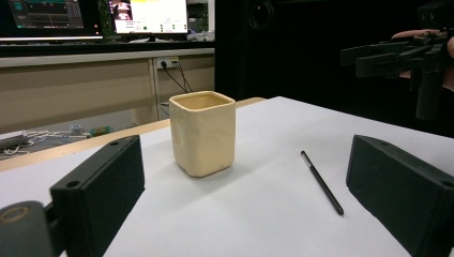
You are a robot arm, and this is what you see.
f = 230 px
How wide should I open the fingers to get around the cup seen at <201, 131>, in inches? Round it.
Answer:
4
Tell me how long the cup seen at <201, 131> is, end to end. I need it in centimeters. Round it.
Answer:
14
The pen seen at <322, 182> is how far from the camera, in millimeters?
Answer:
333
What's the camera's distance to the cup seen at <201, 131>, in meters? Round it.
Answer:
0.31
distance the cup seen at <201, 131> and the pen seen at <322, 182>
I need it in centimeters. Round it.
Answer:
19
